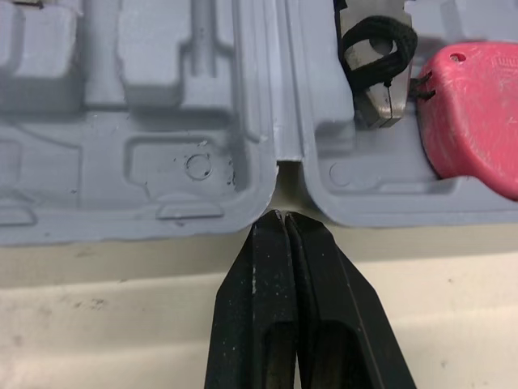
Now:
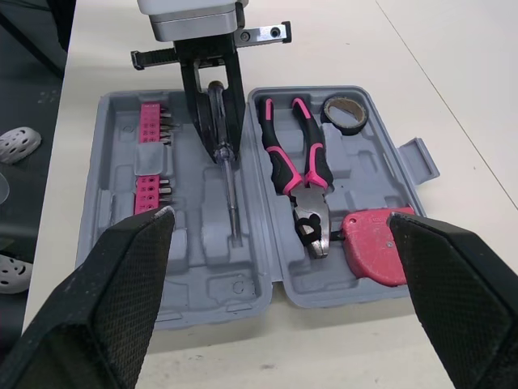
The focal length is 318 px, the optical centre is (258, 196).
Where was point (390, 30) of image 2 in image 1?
out of view
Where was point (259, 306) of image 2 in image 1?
[241, 212]
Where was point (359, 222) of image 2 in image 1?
[472, 62]
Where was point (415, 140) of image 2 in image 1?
out of view
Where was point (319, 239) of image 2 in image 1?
[387, 83]
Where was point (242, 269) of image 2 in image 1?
[210, 129]
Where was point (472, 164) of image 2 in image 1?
out of view
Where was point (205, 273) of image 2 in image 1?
[126, 128]
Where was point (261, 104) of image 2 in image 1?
out of view
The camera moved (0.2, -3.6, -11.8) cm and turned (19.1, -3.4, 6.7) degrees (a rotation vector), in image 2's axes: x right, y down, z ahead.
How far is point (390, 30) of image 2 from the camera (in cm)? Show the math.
In image 1: out of view, so can't triangulate
Estimated depth ~ 40.9 cm
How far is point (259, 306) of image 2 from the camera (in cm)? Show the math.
In image 1: (241, 212)
Lens distortion: small
With the camera's turn undone = (241, 212) rotated by (-19.1, 3.4, -6.7) degrees = (268, 325)
Parallax in y = 325 - 306 = 19 px
Pixels from centre = 325 - 196 = 129 px
Depth = (focal length * move down - pixels from centre * move ahead) / parallax = (318 * (-3.6) - 129 * (-11.8)) / 19 = (-1144.8 - (-1522.2)) / 19 = 377.4 / 19 = 19.9 cm
